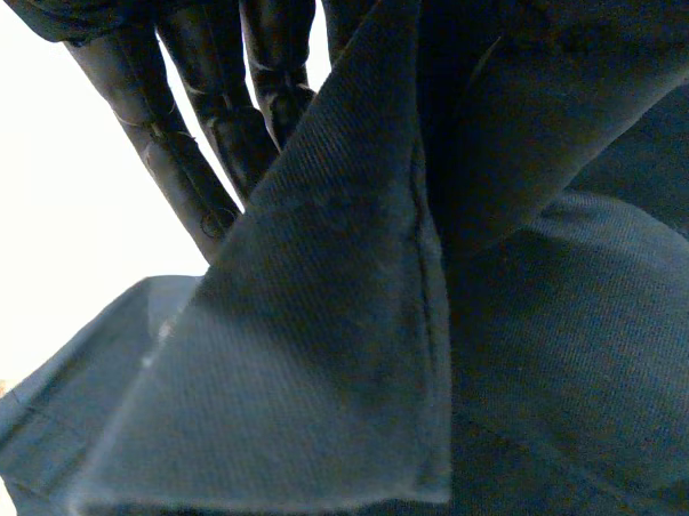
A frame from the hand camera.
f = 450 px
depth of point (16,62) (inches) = 21.1
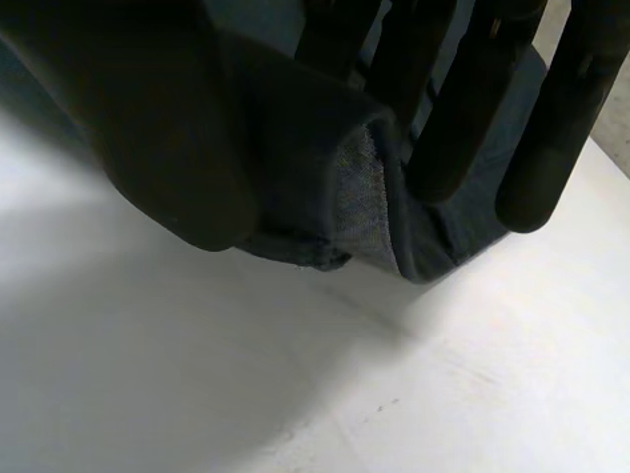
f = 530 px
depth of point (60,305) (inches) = 4.7
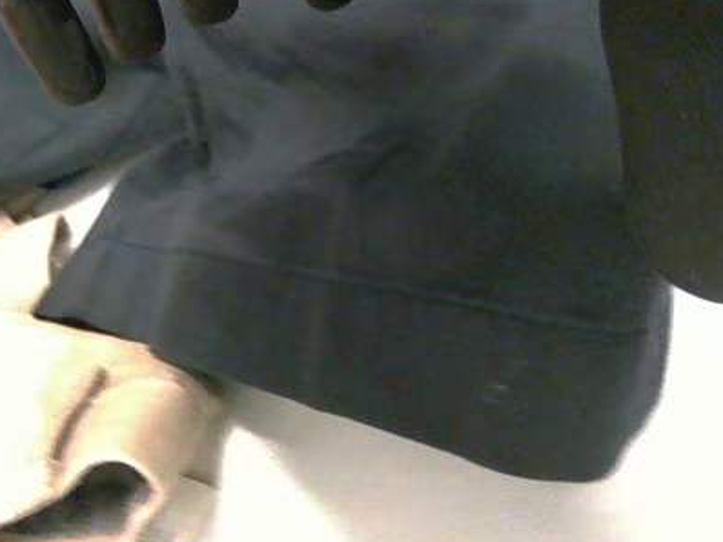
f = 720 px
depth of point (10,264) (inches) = 12.1
